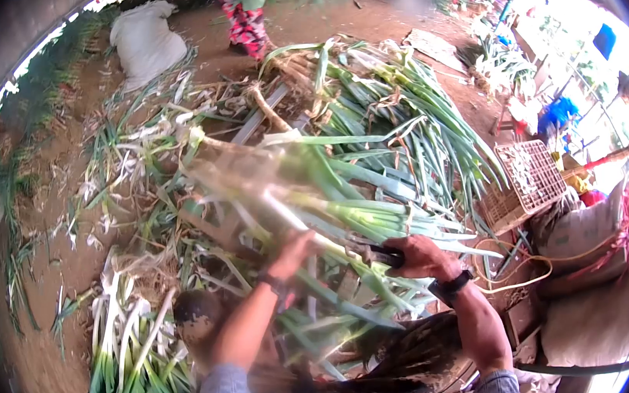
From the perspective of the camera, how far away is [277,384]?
383 millimetres

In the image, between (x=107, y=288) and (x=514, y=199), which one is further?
(x=514, y=199)

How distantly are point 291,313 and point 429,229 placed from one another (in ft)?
1.804

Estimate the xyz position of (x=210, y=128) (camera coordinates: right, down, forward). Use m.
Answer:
(-0.540, -0.358, 1.121)

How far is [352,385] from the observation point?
1.251 feet

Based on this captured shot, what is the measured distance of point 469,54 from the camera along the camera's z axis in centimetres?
162.9

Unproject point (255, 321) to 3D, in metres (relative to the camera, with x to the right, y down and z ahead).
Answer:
(-0.107, 0.226, 0.378)

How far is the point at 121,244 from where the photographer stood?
884 millimetres

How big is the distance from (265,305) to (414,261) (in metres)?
0.291

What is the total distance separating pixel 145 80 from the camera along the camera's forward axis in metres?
1.281

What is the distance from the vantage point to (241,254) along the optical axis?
2.003 feet

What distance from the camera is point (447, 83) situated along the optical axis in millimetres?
1399

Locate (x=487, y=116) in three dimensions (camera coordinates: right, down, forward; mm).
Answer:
(1186, -553, 1243)

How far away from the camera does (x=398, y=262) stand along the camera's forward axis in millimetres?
426

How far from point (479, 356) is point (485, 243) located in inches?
31.21

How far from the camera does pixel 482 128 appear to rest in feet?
3.813

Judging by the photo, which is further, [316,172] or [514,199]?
[514,199]

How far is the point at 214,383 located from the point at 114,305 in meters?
0.765

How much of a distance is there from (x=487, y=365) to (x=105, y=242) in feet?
4.922

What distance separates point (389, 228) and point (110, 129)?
1653 mm
